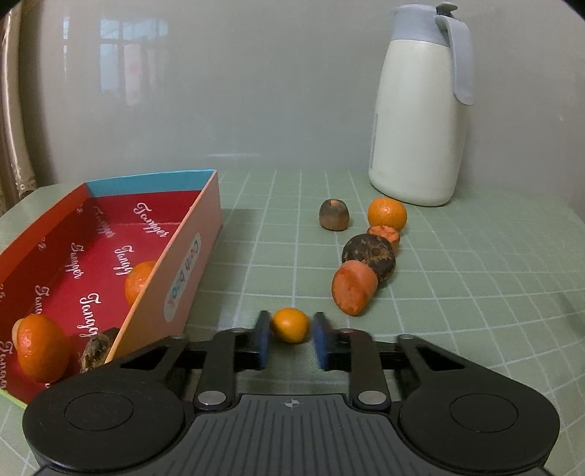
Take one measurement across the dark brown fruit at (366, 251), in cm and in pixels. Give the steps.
Real span ≈ 4.2 cm
Endpoints: (348, 241), (395, 267)
Apparent span = √((395 - 348)² + (267 - 241)²) = 54 px
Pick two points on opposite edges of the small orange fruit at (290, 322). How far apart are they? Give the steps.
Real span ≈ 2.0 cm
Endpoints: (285, 341), (294, 308)
Apparent span = √((294 - 285)² + (341 - 308)²) = 34 px
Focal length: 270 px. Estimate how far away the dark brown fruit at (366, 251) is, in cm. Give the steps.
Depth = focal length × real span / apparent span = 270 × 4.2 / 54 = 21.0 cm
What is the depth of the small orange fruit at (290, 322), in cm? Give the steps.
Depth = focal length × real span / apparent span = 270 × 2.0 / 34 = 15.9 cm
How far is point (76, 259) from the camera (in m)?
0.217
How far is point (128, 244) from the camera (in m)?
0.241
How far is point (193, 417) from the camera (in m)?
0.054
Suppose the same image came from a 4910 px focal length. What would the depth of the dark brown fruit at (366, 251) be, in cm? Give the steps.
Depth = focal length × real span / apparent span = 4910 × 4.2 / 54 = 381.9 cm
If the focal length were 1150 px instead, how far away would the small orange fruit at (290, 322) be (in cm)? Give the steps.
Depth = focal length × real span / apparent span = 1150 × 2.0 / 34 = 67.6 cm
